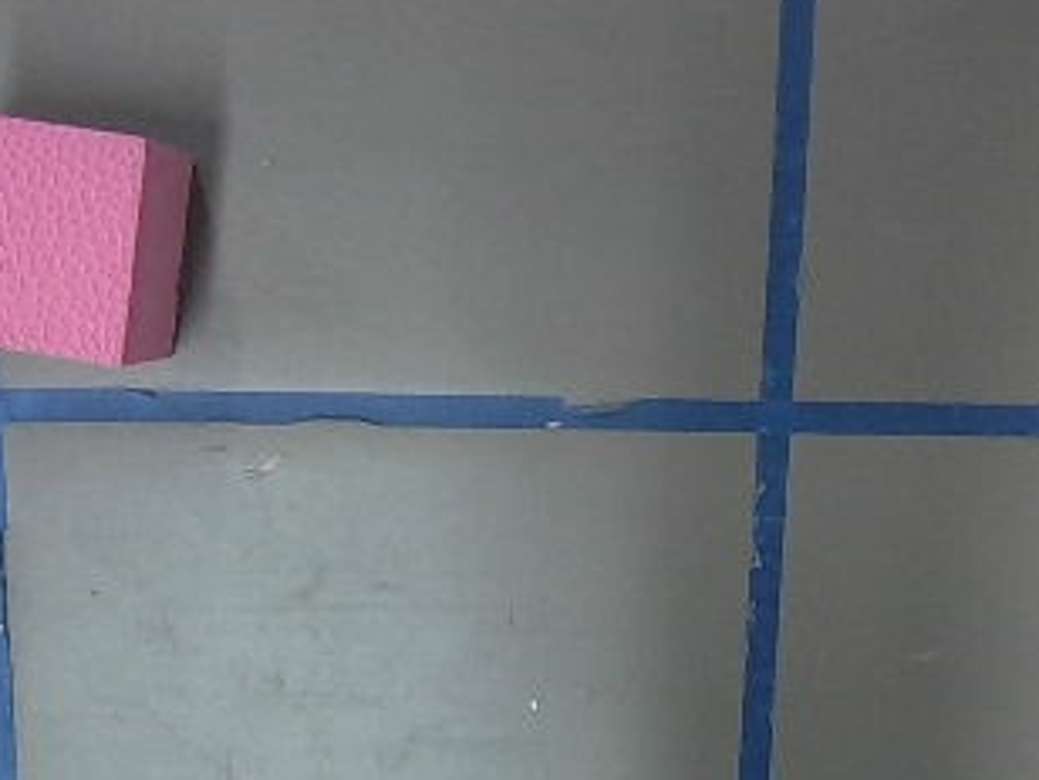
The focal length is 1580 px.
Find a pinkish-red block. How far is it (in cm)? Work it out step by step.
Position in the image: (42, 227)
Edge pixels: (25, 349), (60, 126)
Span in the image = √((60 - 25)² + (349 - 126)²) = 226 px
Real span ≈ 5.8 cm
Distance from the camera = focal length · real span / span in the image = 1580 · 5.8 / 226 = 40.5 cm
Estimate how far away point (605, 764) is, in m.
0.51
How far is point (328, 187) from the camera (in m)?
0.47
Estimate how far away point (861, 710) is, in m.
0.50
